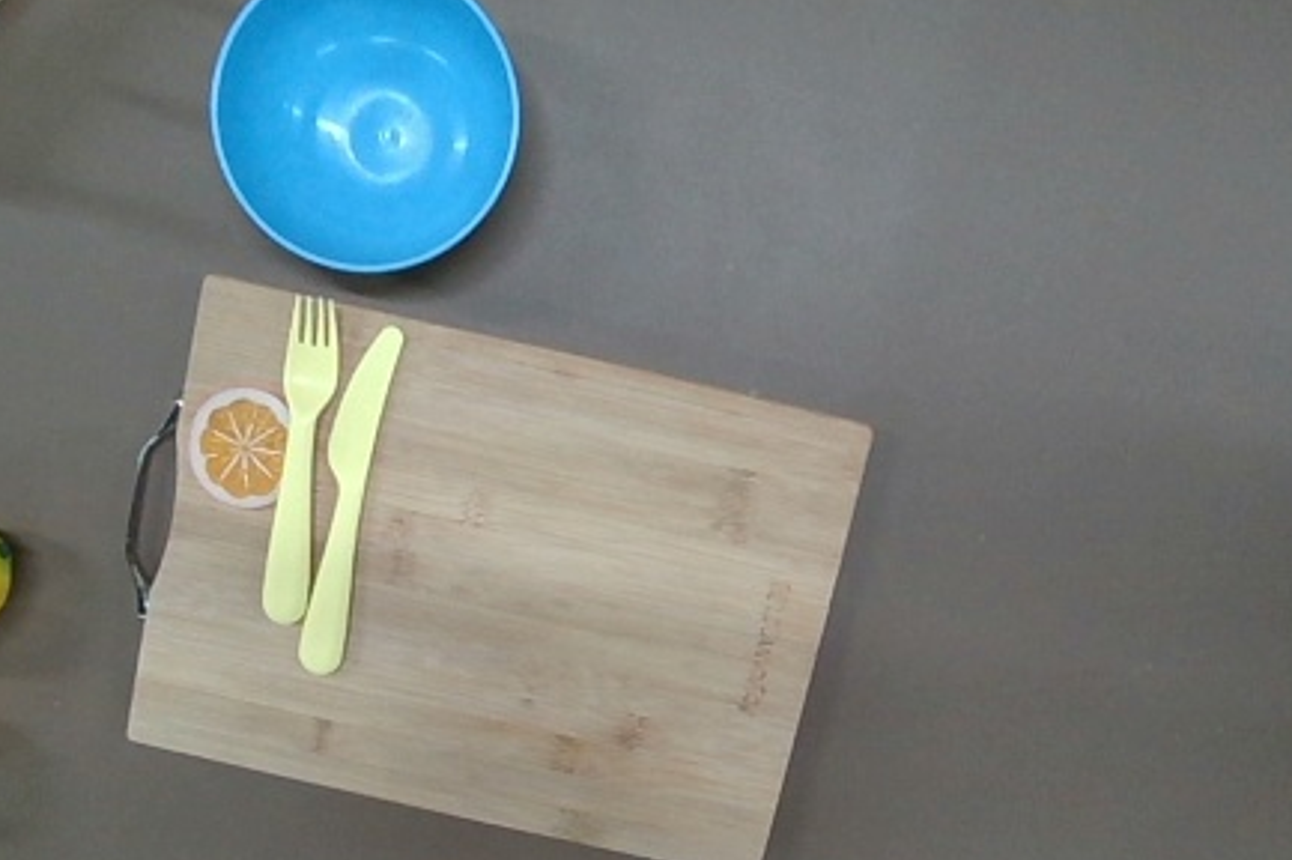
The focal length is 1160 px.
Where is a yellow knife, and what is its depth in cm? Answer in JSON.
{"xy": [353, 431], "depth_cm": 55.2}
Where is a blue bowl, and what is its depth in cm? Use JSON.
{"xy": [368, 111], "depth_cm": 53.5}
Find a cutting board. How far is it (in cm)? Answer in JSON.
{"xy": [598, 556], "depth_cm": 56.4}
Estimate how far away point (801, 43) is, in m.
0.542
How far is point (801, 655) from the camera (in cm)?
57.1
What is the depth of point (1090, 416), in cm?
56.6
